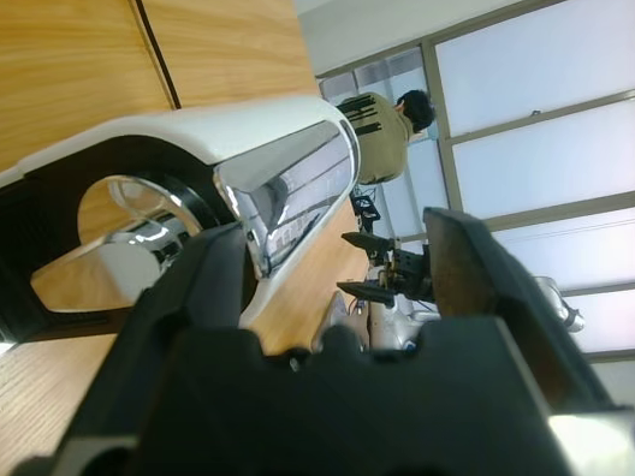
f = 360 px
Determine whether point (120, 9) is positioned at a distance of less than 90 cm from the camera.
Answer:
Yes.
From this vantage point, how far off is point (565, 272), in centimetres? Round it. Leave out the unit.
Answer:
291
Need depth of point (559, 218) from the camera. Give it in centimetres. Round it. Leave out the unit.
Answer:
274
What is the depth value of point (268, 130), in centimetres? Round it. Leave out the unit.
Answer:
17
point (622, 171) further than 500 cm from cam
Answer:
No.
